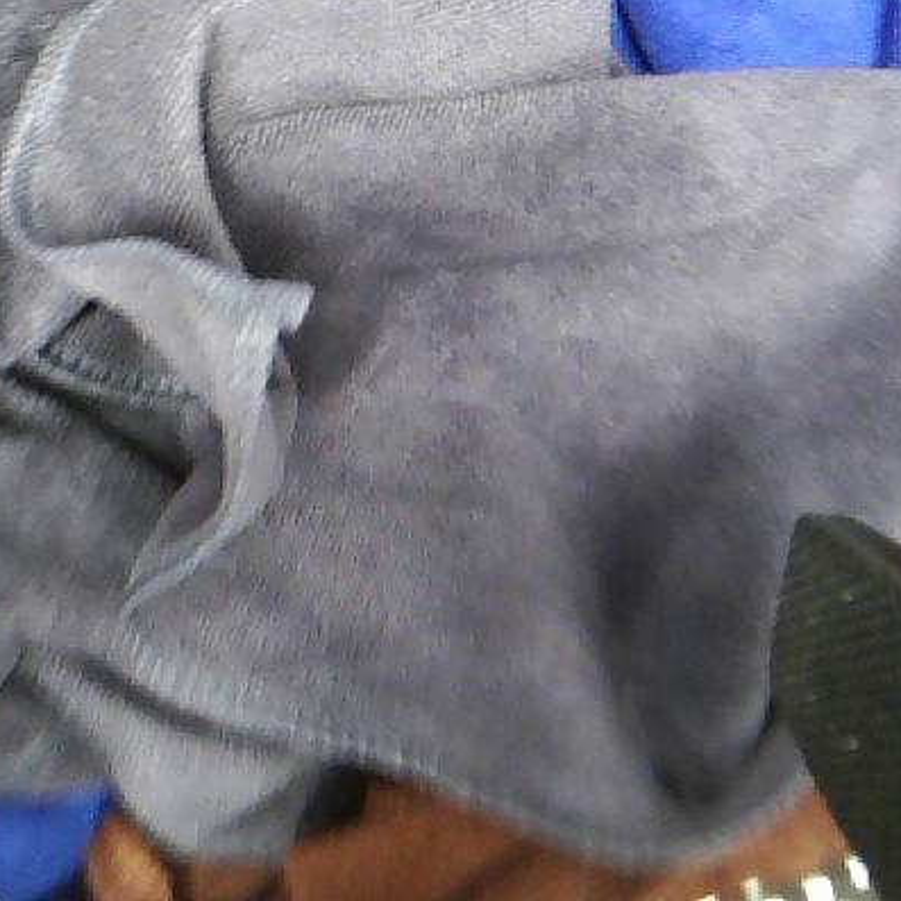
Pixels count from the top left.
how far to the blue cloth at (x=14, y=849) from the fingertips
approx. 14 cm
